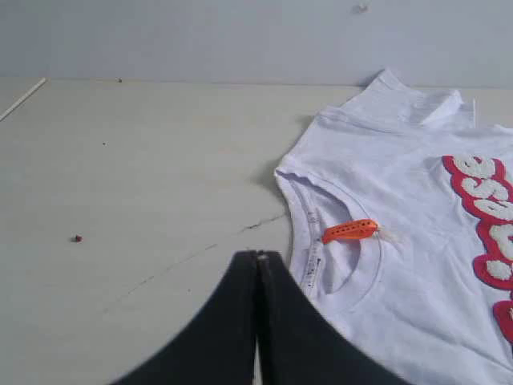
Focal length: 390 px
Is the collar located at <298, 240> beyond where the jaws end up after a 0.3 m advance along their pointing direction? (yes/no)
No
what sideways move puts the gripper in line with the collar located at <298, 240>?
0.039 m right
